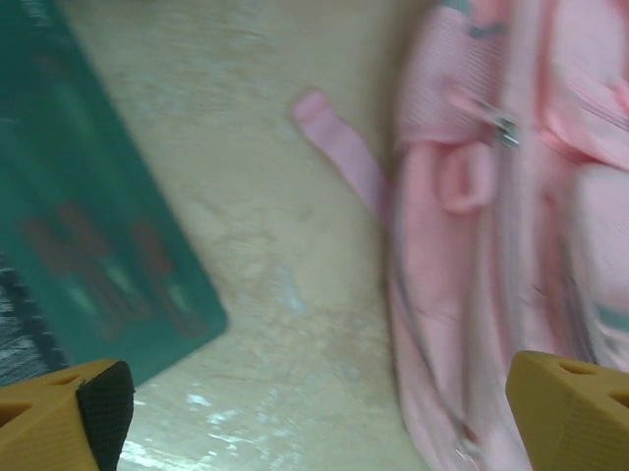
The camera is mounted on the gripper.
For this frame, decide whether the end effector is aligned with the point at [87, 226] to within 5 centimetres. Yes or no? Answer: no
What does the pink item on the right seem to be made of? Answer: It seems to be made of soft fabric, with some mesh.
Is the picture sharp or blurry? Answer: Quite blurry
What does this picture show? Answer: Two yellow gripper fingers are at the bottom edges, above a beige surface with a pink zippered bag on the right and a flat dark green item on the left.
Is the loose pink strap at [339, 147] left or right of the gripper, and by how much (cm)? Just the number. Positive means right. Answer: +1.7
